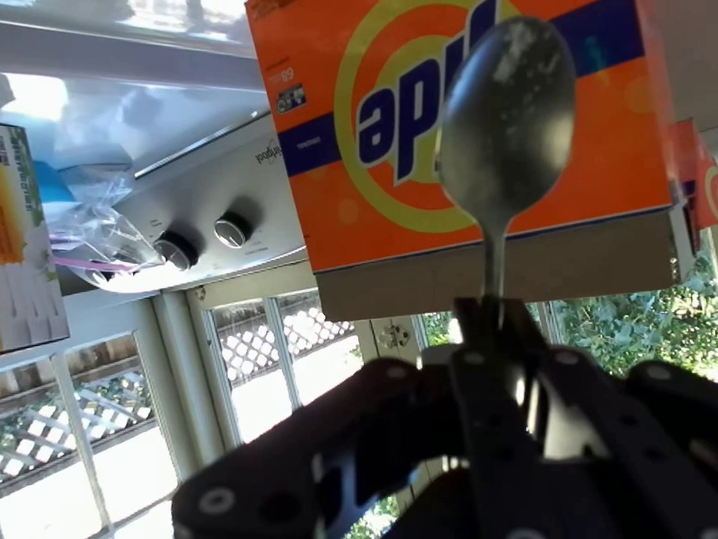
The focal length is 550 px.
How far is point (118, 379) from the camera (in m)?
2.04
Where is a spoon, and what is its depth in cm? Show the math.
Location: (504, 144)
Edge pixels: (437, 147), (561, 171)
Size in the image = sqrt((561 - 437)^2 + (171 - 147)^2) = 126 px
Actual size: about 3.4 cm
Depth = focal length * actual size / size in the image = 550 * 3.4 / 126 = 14.8 cm
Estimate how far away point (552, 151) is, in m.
0.14
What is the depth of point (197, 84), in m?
0.49
